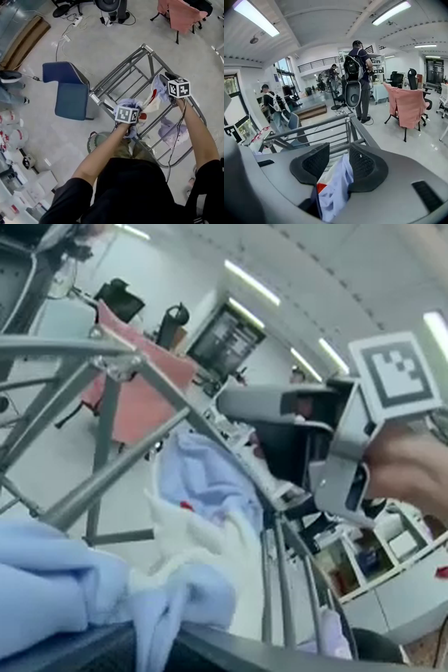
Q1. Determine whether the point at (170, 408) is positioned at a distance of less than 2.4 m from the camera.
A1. yes

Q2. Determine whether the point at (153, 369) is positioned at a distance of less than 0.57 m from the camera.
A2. yes

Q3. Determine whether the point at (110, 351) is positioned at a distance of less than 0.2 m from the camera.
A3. no

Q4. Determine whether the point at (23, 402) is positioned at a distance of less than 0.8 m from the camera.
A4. no

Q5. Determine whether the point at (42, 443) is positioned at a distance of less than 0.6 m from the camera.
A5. no

